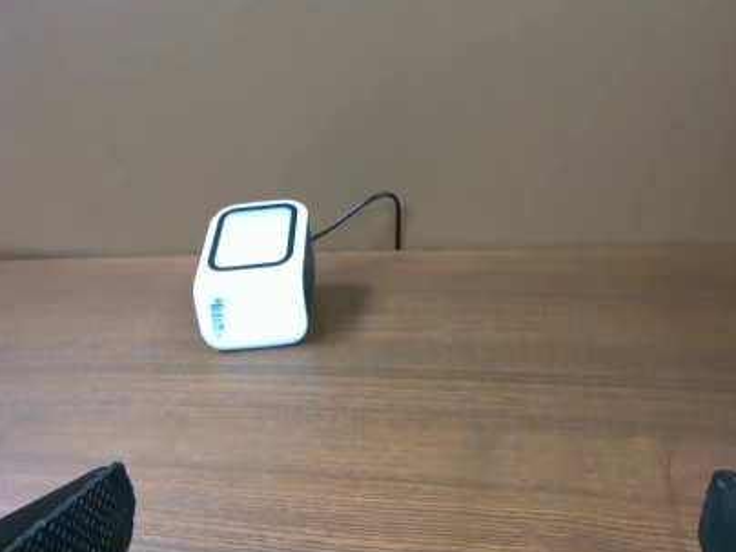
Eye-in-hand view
### How far should I advance the hand so its fingertips are level with the small white barcode scanner?
about 14.1 in

### Before grasping the small white barcode scanner, does the gripper need to go left? Return a boolean.
true

